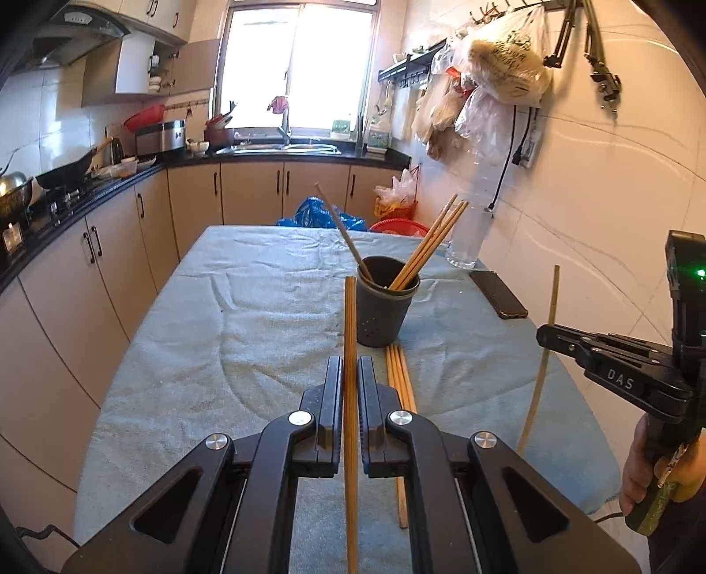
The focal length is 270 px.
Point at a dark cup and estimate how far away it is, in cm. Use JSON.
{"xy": [383, 307], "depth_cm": 32.7}
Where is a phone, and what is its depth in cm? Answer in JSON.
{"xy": [508, 307], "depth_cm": 48.4}
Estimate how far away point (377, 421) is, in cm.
7.8
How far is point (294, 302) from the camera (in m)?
0.424
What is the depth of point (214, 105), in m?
1.457
